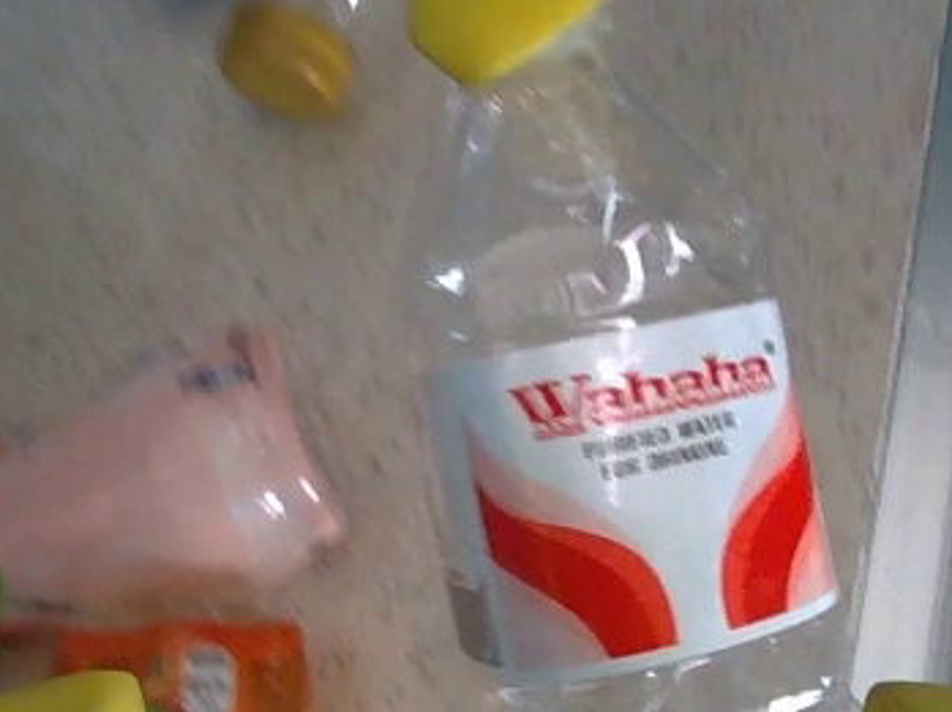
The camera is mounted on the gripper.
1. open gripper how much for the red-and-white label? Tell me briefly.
Around 2.2 inches across.
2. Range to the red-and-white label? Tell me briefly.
Close to 5.9 inches.
